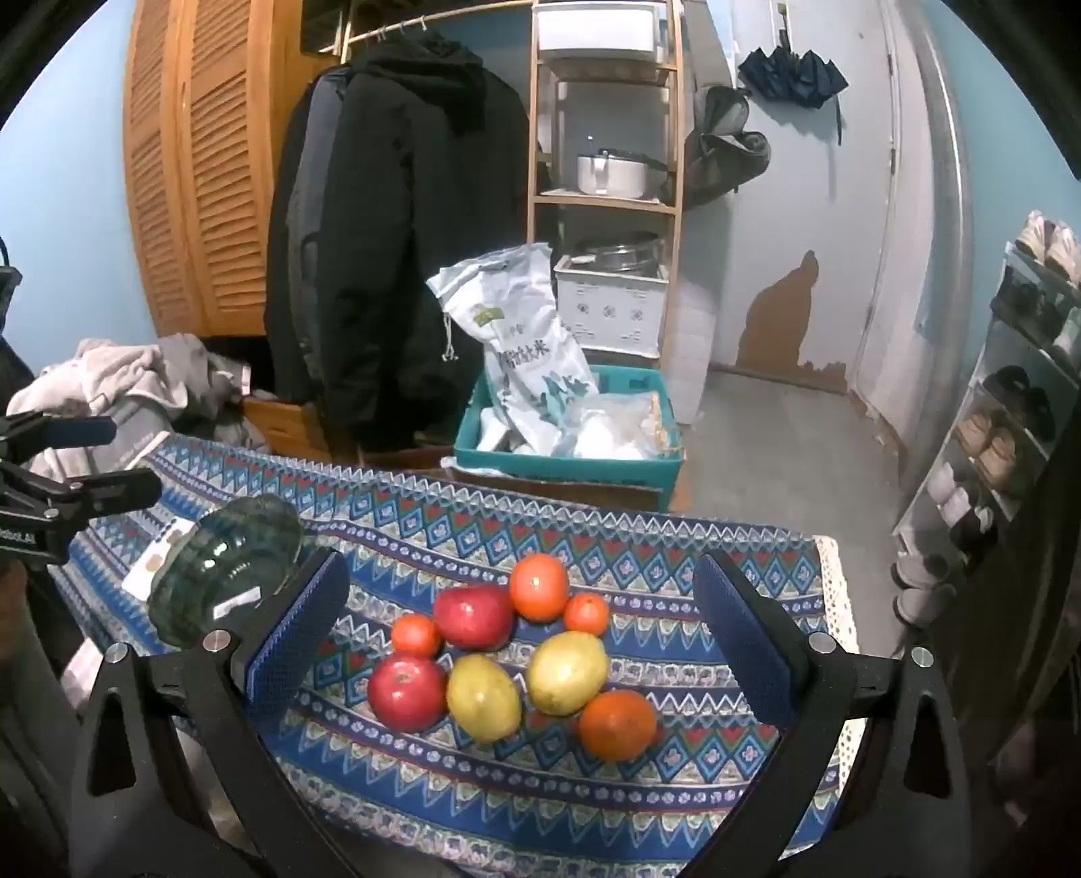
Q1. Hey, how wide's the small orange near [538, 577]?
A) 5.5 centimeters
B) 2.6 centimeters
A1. A

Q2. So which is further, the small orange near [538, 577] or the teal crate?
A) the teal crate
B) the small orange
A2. A

